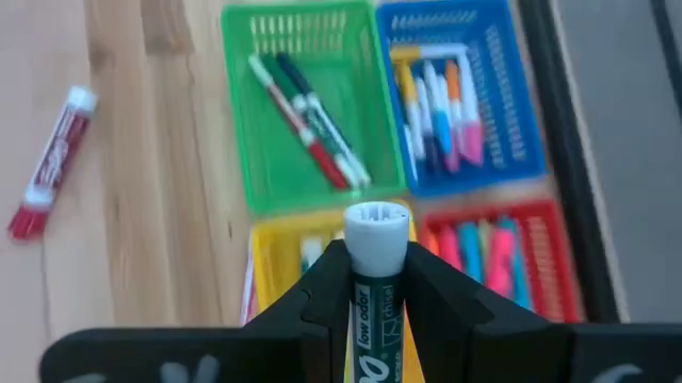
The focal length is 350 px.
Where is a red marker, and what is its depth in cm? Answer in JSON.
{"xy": [27, 225], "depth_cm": 24.6}
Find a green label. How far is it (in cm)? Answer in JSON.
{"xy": [377, 297], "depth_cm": 9.2}
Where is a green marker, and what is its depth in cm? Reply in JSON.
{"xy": [285, 85], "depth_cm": 28.8}
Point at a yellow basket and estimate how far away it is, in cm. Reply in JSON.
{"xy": [278, 250], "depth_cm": 28.1}
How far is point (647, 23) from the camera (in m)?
1.414
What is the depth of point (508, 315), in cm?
6.1
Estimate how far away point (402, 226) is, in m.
0.090
